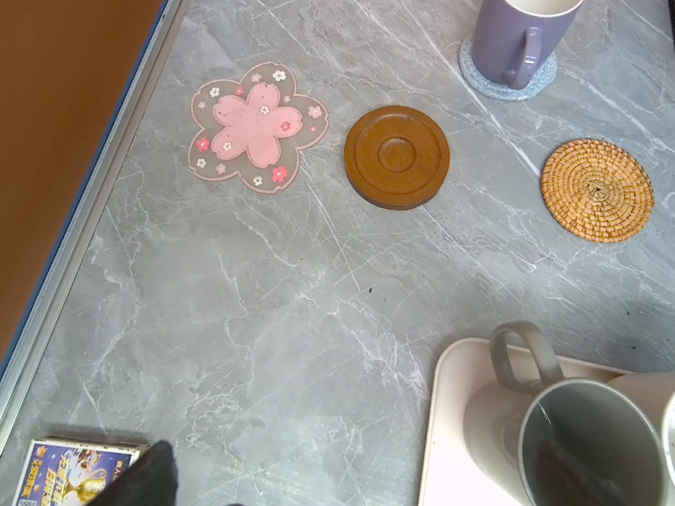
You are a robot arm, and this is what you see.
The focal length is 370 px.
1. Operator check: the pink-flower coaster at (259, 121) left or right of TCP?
Left
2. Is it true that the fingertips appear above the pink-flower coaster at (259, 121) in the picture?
No
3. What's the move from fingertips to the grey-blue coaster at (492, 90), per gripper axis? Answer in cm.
Right by 15.9 centimetres, then up by 5.7 centimetres, then forward by 37.4 centimetres
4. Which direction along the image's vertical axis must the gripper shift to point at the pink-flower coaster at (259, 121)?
Up
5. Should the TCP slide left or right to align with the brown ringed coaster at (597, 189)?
Right
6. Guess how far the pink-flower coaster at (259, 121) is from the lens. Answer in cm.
40.1 centimetres
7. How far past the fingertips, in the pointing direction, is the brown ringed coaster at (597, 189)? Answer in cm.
29.2 centimetres
